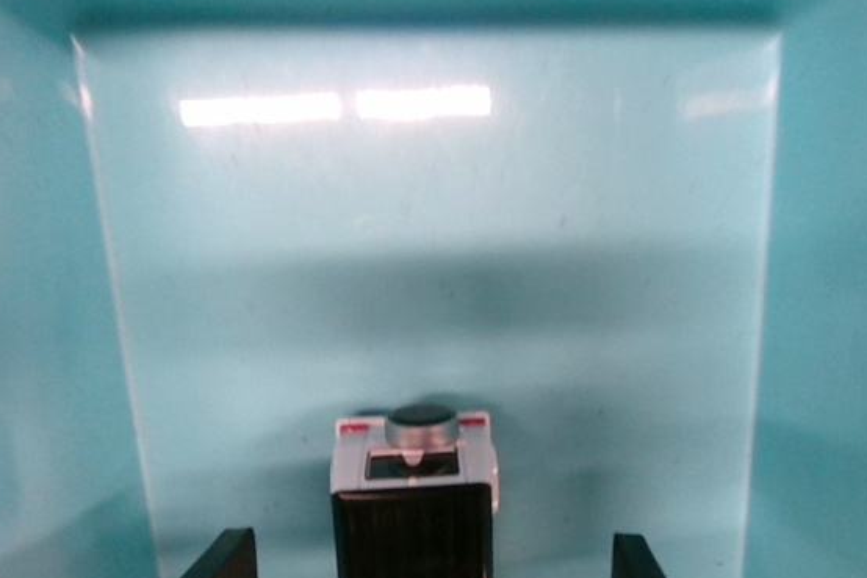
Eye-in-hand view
Q1. Homework: in the wrist camera image, how far above or below the gripper axis is the white jeep toy at [417, 575]? I need it in centimetres.
A1. About 0.6 cm down.

Q2. Which way, and how far, should the hand shift sideways to be centered on the white jeep toy at [417, 575]? I need it in centimetres.
A2. It comes to 0.6 cm to the left.

Q3. Work out how far the white jeep toy at [417, 575] is from the camera's viewpoint. I need it in centimetres.
A3. It's about 16.2 cm away.

